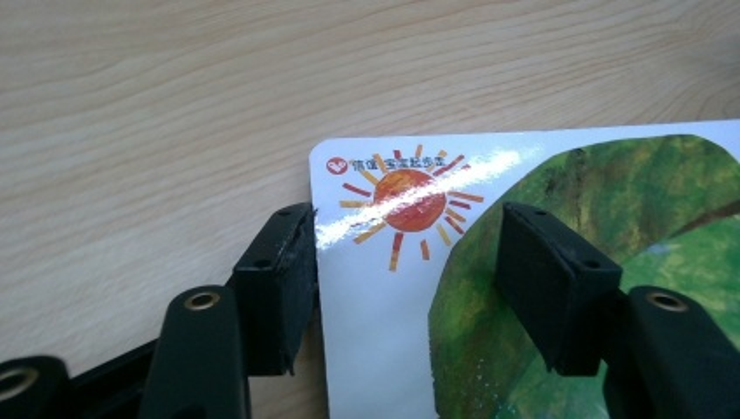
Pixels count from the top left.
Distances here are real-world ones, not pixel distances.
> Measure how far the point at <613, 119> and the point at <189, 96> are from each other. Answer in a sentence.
The actual distance between the point at <613, 119> and the point at <189, 96> is close to 17.9 centimeters.
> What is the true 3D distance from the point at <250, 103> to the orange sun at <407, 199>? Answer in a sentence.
Taking depth into account, the point at <250, 103> and the orange sun at <407, 199> are 7.8 centimeters apart.
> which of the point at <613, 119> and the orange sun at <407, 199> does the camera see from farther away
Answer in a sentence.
Seen from the camera, of the point at <613, 119> and the orange sun at <407, 199> the further one is the point at <613, 119>.
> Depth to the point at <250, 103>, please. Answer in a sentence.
Looking through the camera, the point at <250, 103> is about 14.7 centimeters away.
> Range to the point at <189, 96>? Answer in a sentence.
The point at <189, 96> sits 14.5 centimeters from the camera.
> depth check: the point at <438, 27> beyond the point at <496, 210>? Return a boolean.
True
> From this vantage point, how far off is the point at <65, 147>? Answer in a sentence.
The point at <65, 147> lies at roughly 12.8 centimeters from the camera.
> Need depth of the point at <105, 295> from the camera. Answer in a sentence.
The range from the camera to the point at <105, 295> is 10.6 centimeters.
